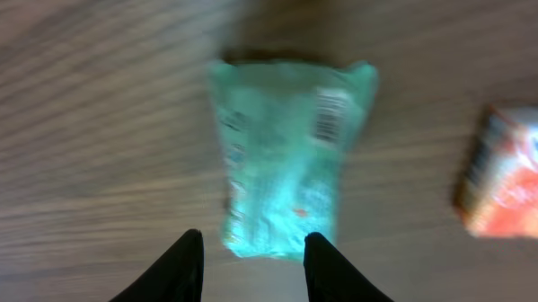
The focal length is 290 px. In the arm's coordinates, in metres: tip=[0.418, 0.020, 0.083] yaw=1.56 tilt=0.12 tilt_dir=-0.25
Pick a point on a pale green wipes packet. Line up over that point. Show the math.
Pale green wipes packet: pixel (292, 104)
Where the gripper would land: (261, 147)
Gap right in the picture ≈ 0.015 m
Gap up in the picture ≈ 0.021 m
Picture right, in the arm's axes = (cos(yaw), sin(yaw)) = (cos(1.56), sin(1.56)) = (0.011, 1.000)
Picture up, in the arm's axes = (-sin(yaw), cos(yaw)) = (-1.000, 0.011)
Move = gap right · picture right + gap up · picture up = 0.015 · (0.011, 1.000) + 0.021 · (-1.000, 0.011) = (-0.021, 0.015) m
Target = tip + move = (0.418, 0.020) + (-0.021, 0.015) = (0.397, 0.035) m
Distance to move = √((-0.021)² + 0.015²) = 0.026 m
Already lined up (within 0.02 m)? 0.026 ≥ 0.02, so no
